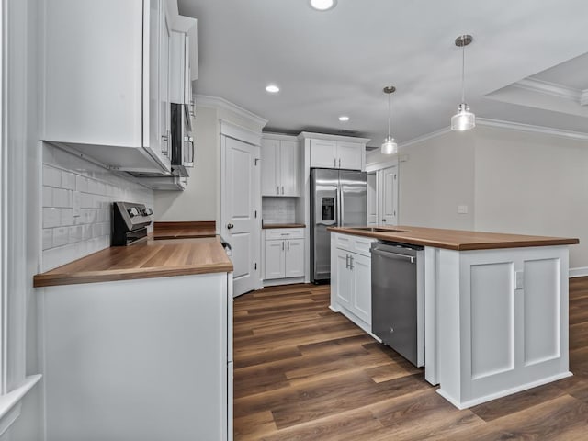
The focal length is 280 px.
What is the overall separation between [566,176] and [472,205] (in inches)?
76.7

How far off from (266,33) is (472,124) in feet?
5.51

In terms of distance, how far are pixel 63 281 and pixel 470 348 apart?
1.89m

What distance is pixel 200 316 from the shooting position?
3.52ft

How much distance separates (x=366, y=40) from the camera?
7.12 feet

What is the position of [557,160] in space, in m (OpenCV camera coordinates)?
(4.08, -0.93, 4.42)

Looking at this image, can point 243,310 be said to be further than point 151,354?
Yes

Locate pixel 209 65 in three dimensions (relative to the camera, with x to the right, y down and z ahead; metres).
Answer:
(-0.76, -1.39, 2.56)

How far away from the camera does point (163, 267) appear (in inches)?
40.8

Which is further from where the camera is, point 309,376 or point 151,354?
point 309,376

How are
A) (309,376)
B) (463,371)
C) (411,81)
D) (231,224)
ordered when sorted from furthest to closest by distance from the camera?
(231,224) > (411,81) > (309,376) > (463,371)

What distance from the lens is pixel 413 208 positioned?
4980 mm

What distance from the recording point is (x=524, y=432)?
1.36 meters

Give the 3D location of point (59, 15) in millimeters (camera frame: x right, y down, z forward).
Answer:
(-777, -680, 943)

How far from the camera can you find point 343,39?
2.15 m

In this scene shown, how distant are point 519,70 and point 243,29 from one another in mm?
2425

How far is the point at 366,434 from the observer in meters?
1.36

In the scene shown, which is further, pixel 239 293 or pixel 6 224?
pixel 239 293

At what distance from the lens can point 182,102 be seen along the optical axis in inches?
61.6

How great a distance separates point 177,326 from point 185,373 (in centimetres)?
18

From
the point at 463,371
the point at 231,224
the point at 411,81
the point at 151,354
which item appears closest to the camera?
the point at 151,354

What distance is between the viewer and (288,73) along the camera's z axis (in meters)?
2.70

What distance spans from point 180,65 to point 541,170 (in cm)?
517
